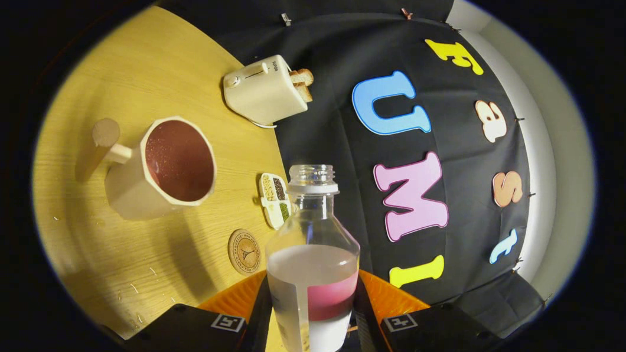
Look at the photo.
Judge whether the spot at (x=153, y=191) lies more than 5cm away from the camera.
yes
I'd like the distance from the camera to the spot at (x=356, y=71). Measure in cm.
72.1cm
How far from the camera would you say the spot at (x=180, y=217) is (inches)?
7.6in
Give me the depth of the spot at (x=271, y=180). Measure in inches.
17.1in
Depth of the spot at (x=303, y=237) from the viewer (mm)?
99mm
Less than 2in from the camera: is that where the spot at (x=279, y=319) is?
no
